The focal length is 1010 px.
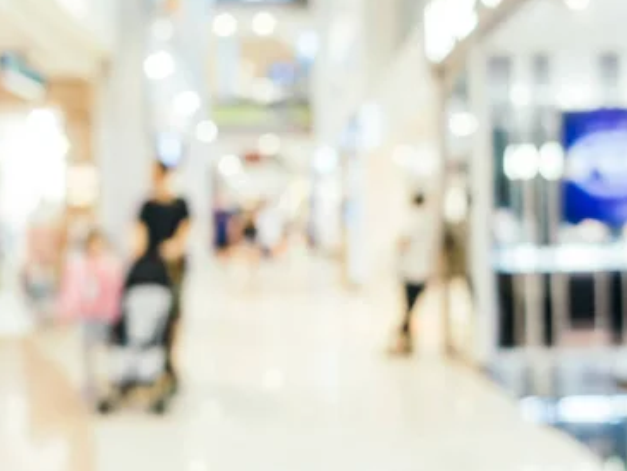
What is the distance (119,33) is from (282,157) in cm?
2952

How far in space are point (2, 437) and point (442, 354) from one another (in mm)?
4083

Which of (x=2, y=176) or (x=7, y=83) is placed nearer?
(x=7, y=83)

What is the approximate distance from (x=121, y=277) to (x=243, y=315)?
5866mm

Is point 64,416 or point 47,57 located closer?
point 64,416

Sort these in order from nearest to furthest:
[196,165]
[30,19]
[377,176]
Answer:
1. [30,19]
2. [377,176]
3. [196,165]

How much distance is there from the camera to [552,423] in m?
5.68

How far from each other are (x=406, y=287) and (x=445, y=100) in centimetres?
156

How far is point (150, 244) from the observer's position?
6.02m

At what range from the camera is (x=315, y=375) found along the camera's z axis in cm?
744

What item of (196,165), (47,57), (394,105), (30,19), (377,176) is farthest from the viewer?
(196,165)

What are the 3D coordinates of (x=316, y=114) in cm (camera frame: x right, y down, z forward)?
(9, -347, 2894)

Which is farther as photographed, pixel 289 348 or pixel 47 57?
pixel 47 57

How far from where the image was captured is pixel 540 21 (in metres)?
8.83

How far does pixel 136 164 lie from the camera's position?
11762mm

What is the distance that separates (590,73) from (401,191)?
20.0ft

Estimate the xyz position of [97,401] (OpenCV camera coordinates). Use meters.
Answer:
(-1.34, 1.03, 6.21)

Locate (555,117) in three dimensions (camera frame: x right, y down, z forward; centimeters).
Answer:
(209, -102, 892)

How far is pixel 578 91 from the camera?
10.6m

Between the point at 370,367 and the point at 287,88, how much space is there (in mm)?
33412

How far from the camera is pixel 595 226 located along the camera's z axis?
9.65 metres

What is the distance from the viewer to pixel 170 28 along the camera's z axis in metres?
17.0

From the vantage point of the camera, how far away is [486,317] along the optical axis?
7.59 metres
